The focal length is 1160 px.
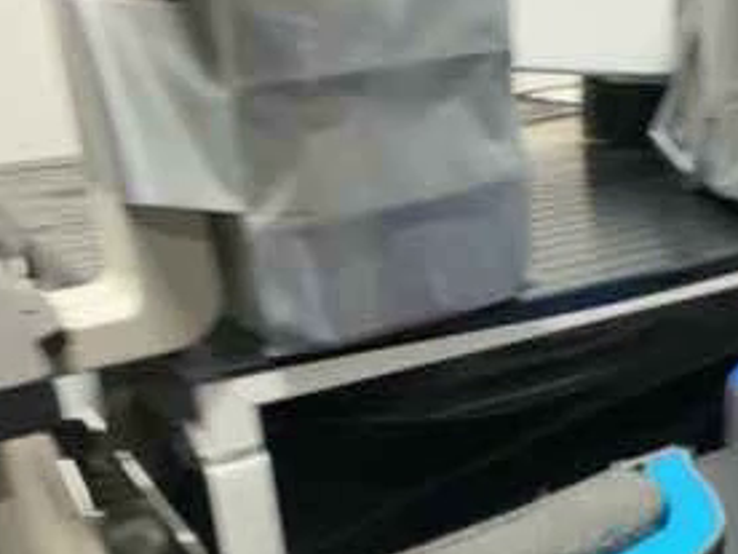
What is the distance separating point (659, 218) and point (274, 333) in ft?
0.634

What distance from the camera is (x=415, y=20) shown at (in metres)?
0.321

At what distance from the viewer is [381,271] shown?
32.8 centimetres

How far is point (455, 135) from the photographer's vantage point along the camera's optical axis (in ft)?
1.084

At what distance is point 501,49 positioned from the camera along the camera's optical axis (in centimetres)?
33.3

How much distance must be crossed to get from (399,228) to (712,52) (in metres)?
0.190

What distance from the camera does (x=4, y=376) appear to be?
25.5 cm

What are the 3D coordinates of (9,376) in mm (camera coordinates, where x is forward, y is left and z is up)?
(254, 72, -21)

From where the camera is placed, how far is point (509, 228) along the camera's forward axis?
1.126ft

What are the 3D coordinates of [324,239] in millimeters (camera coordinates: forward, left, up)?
(320, 11, 10)

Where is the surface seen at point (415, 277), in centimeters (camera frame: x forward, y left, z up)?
(33.4, -1.3, 0.0)

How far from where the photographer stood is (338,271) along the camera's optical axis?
0.323m

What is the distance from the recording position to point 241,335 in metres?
0.340

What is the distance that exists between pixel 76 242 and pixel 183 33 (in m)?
0.226

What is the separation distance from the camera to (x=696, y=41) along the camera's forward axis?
472 millimetres
